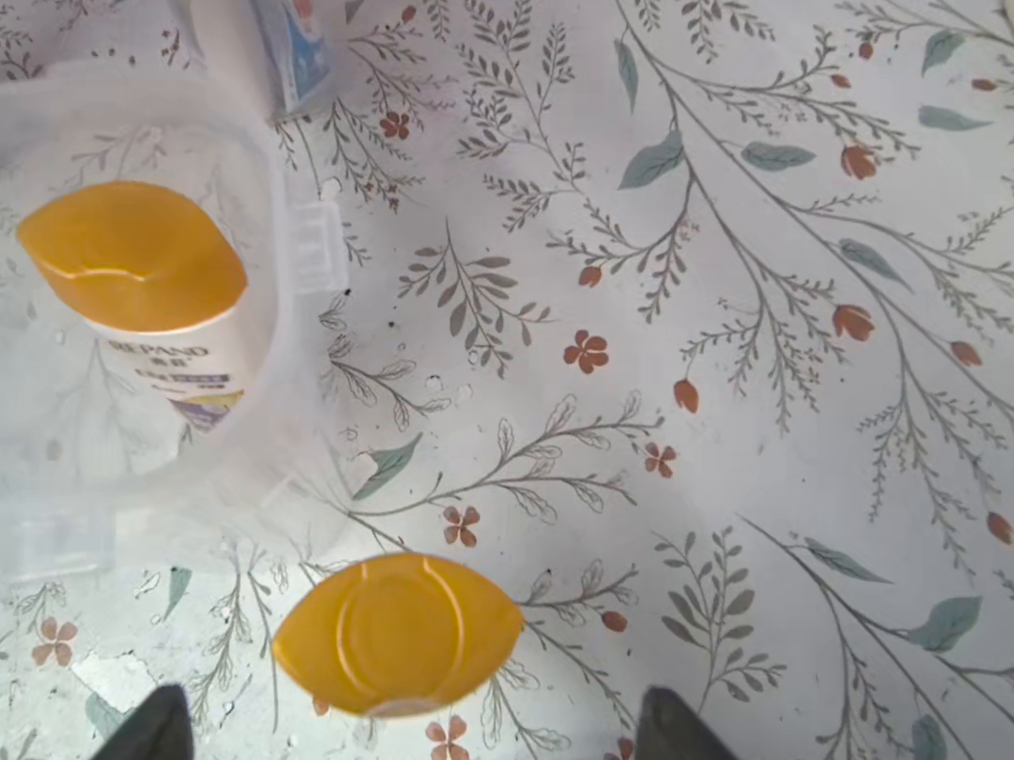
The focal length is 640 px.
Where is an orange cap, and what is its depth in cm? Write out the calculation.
Location: (398, 635)
Endpoints: (328, 702), (469, 569)
Apparent size = sqrt((469 - 328)^2 + (702 - 569)^2) = 194 px
Real size: about 3.0 cm
Distance = focal length * real size / apparent size = 640 * 3.0 / 194 = 9.9 cm
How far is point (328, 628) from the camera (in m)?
0.103
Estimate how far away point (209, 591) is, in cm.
21.8
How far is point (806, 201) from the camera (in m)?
0.271
